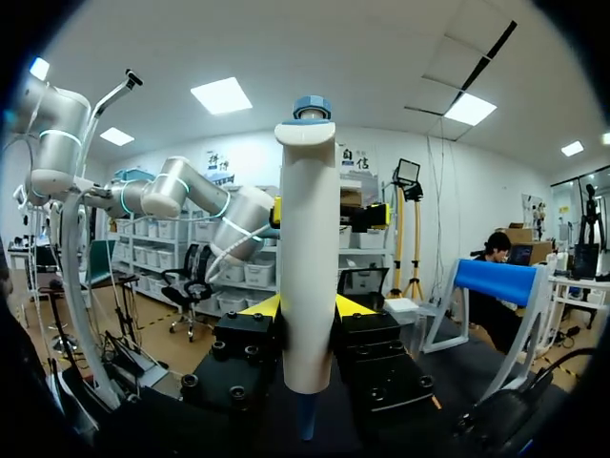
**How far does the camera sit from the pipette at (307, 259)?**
It's 0.08 m away.

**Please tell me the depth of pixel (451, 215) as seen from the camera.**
About 2.38 m.

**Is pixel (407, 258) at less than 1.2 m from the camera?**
no

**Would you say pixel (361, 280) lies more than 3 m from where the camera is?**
no

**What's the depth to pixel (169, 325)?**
I'd estimate 1.63 m.

